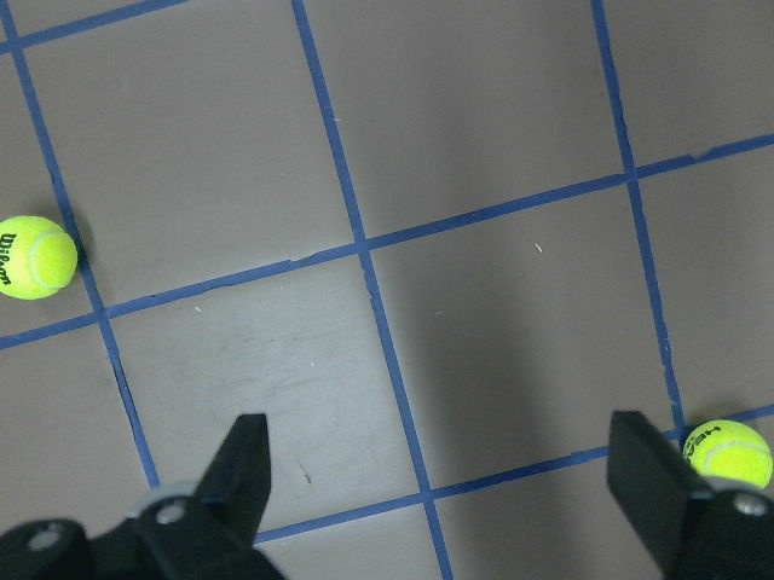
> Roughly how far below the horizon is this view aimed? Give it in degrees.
83
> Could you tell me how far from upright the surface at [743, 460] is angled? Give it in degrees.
67
